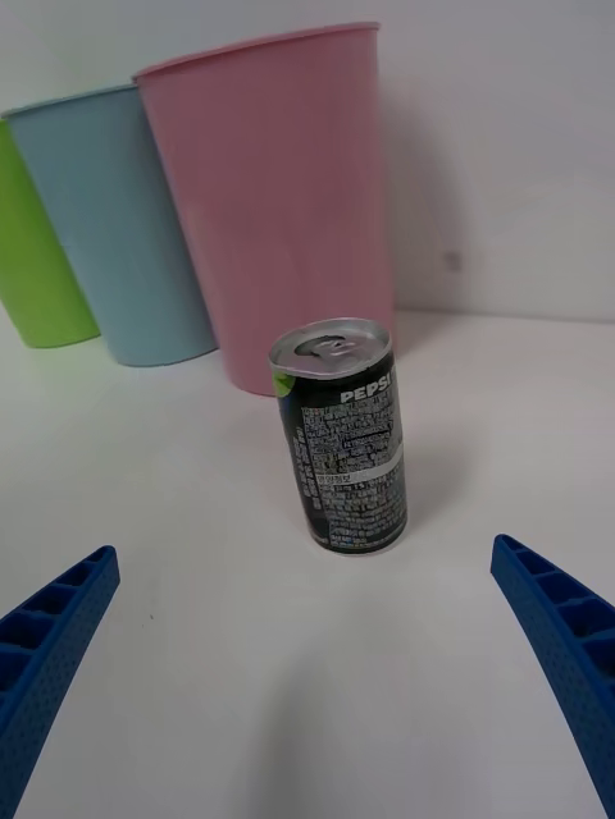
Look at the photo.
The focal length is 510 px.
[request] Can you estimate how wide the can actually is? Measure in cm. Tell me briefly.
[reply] Maybe 4.8cm.
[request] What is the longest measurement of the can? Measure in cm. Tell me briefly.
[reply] It comes to about 11.0cm.
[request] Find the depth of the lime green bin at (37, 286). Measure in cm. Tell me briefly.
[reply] Maybe 53.4cm.
